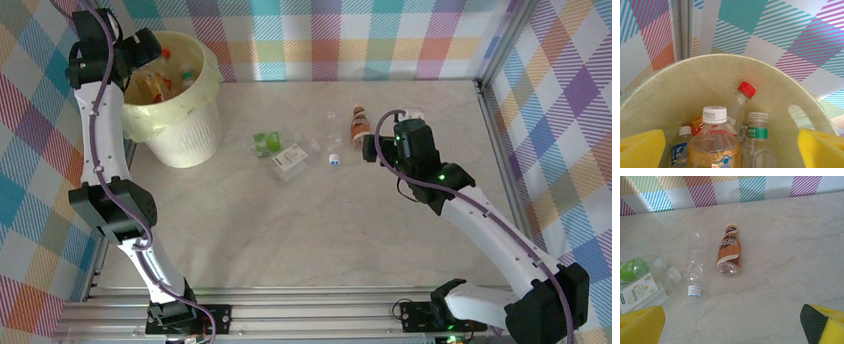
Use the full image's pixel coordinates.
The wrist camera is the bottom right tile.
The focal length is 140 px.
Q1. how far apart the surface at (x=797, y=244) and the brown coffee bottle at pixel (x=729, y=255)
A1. Looks like 20.0 centimetres.

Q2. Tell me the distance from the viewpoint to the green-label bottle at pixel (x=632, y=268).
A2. That's 34.9 centimetres.

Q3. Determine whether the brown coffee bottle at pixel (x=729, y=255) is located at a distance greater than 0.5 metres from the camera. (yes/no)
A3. No

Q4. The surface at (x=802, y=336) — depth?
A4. Its depth is about 27.1 centimetres.

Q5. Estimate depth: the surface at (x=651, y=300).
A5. The depth is 30.5 centimetres.

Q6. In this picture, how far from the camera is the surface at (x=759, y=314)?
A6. Roughly 30.3 centimetres.

